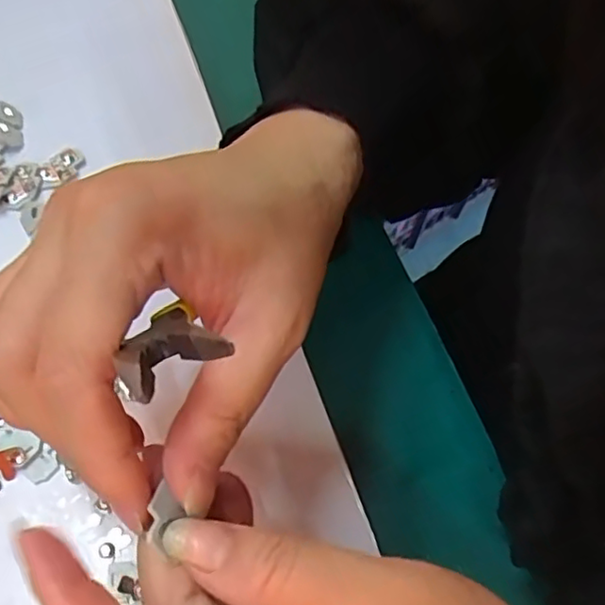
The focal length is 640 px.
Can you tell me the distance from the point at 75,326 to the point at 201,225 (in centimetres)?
4.2

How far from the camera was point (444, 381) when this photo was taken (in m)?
0.305

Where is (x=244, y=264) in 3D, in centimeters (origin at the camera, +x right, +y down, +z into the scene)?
(-1.6, -0.9, 17.5)

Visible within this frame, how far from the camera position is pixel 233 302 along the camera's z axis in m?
0.178

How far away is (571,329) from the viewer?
0.193m

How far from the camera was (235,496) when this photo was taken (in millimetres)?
188

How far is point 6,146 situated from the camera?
1.059ft

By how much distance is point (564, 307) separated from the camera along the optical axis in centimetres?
19.4

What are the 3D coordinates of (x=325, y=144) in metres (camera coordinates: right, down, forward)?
(0.006, -0.049, 0.221)

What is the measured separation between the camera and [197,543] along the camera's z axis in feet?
0.496

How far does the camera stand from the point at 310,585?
13.9 centimetres

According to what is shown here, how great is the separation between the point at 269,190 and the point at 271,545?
96 mm

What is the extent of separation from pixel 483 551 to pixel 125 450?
168 millimetres

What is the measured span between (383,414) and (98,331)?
0.563 ft

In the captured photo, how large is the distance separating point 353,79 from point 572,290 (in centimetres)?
14.6

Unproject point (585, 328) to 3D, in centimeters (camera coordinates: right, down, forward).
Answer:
(8.0, 0.9, 19.2)

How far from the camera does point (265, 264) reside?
178mm
